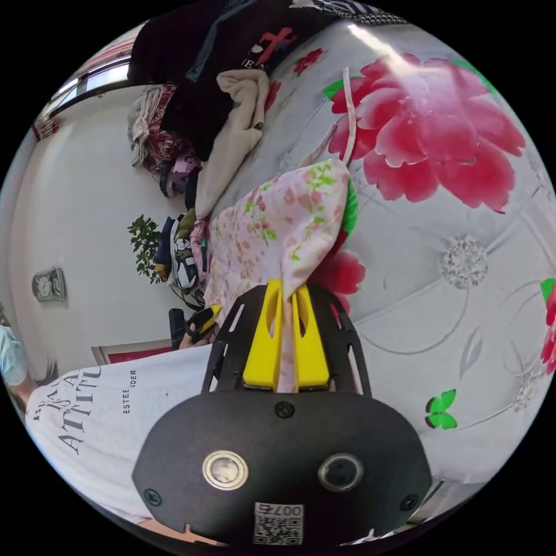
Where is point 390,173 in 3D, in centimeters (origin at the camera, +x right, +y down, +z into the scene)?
(8.6, -8.6, 9.1)

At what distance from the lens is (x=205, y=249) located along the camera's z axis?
74.3 centimetres

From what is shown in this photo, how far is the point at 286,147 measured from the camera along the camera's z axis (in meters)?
0.194

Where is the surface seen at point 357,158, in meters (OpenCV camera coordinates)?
(0.071, -0.114, 0.111)

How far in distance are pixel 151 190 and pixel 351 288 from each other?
1.857 m

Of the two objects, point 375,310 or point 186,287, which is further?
point 186,287

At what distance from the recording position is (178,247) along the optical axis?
673 millimetres

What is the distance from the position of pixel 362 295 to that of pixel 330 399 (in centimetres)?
10.0

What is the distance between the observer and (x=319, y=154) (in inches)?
5.71

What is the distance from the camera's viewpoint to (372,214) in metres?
0.111

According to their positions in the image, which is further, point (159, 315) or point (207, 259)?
point (159, 315)

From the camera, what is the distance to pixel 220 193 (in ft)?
1.584

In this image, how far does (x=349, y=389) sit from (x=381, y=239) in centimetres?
10.7

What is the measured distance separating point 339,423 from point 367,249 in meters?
0.120

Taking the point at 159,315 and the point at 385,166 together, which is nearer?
the point at 385,166

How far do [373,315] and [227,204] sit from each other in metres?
0.498

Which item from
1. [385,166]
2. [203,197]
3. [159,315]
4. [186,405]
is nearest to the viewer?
[186,405]

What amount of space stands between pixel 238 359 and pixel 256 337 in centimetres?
1.4

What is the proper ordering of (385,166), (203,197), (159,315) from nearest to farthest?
1. (385,166)
2. (203,197)
3. (159,315)

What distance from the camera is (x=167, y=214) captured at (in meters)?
1.272

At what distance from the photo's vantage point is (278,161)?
0.214 metres

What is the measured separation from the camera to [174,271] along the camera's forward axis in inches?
27.10

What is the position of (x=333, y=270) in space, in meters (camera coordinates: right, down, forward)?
(0.052, -0.014, 0.148)
